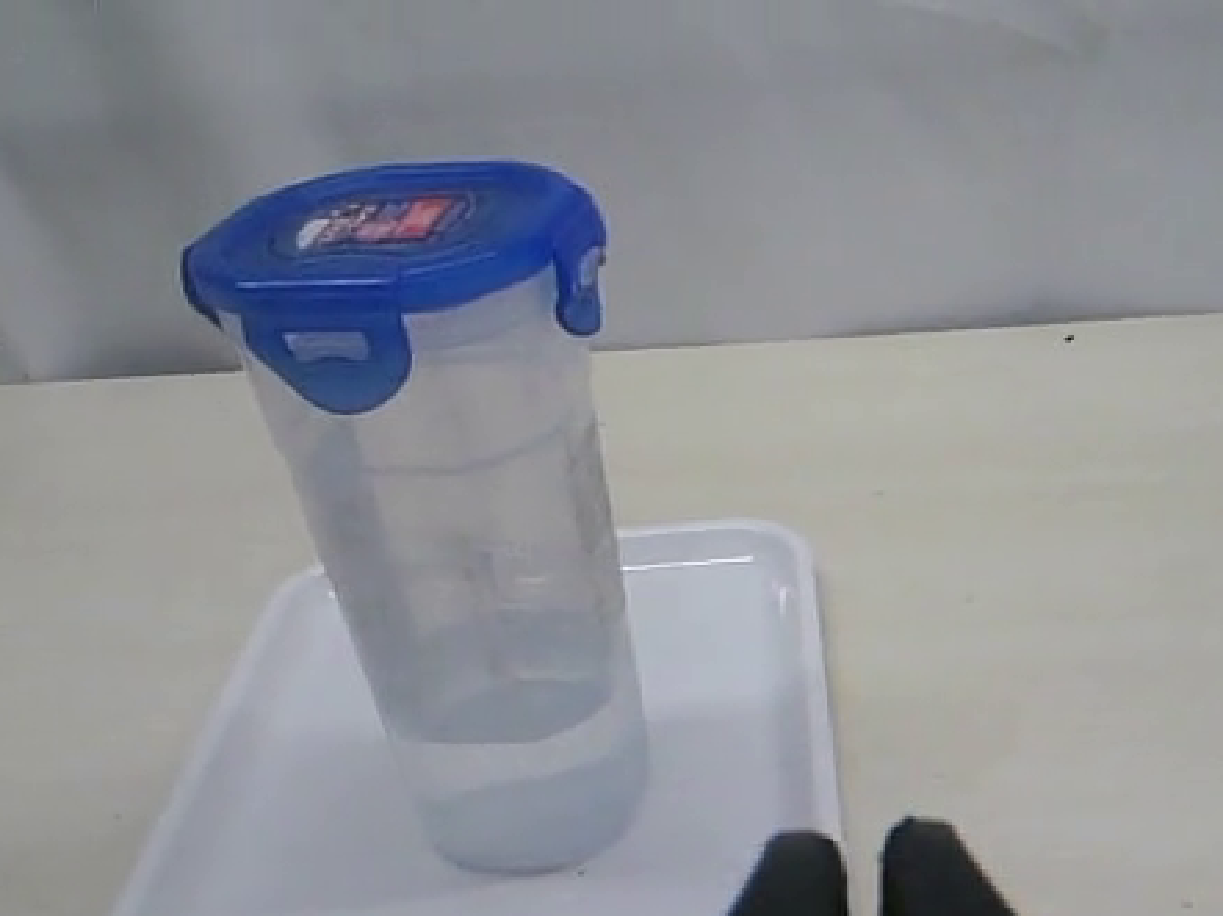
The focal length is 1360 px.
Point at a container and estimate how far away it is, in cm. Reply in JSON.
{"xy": [408, 311], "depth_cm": 27.1}
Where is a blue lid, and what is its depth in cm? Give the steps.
Pixel: (327, 261)
Opposite edges: (243, 327), (594, 207)
Size in the image = sqrt((594 - 243)**2 + (327 - 207)**2) = 371 px
Physical size ~ 7.9 cm
Distance from the camera = focal length * physical size / size in the image = 1360 * 7.9 / 371 = 29.0 cm
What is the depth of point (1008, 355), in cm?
65.8
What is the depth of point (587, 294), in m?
0.302
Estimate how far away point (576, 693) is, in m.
0.360
